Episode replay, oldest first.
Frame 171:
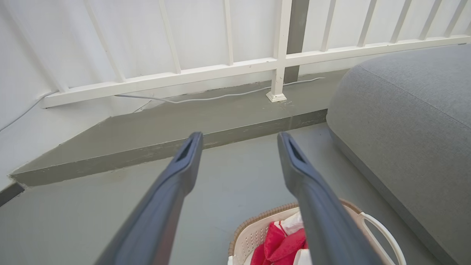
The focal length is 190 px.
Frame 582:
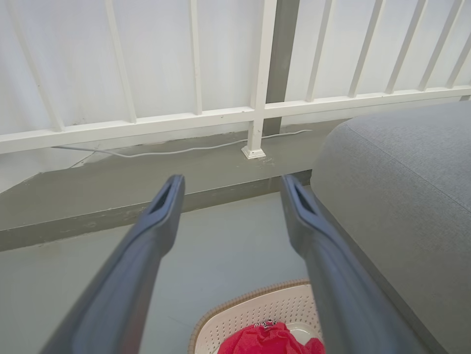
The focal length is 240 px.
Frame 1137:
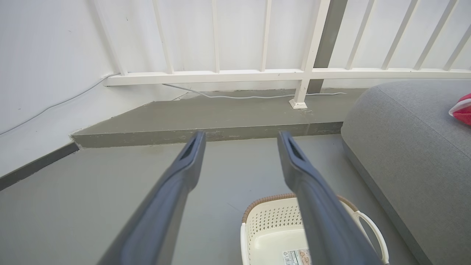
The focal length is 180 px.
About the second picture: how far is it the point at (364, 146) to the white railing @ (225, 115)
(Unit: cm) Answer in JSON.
{"answer_cm": 40.2}
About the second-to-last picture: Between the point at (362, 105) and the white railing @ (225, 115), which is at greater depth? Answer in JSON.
{"answer": "point at (362, 105)"}
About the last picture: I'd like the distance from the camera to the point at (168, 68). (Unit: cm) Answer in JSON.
{"answer_cm": 71.6}
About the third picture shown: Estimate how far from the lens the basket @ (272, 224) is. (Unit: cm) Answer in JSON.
{"answer_cm": 49.7}
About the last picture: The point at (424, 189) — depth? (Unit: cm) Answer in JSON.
{"answer_cm": 37.7}
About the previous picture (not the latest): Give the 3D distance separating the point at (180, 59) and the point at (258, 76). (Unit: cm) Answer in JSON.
{"answer_cm": 31.3}
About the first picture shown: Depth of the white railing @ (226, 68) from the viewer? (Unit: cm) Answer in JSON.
{"answer_cm": 67.9}
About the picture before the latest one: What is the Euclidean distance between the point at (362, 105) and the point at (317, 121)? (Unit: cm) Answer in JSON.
{"answer_cm": 25.5}
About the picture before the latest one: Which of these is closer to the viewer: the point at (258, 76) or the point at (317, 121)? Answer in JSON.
{"answer": "point at (258, 76)"}
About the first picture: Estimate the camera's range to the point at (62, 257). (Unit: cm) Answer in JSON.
{"answer_cm": 45.8}
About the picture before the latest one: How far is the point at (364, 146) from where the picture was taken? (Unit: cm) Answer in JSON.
{"answer_cm": 52.7}
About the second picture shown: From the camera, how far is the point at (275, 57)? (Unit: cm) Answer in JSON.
{"answer_cm": 89.3}
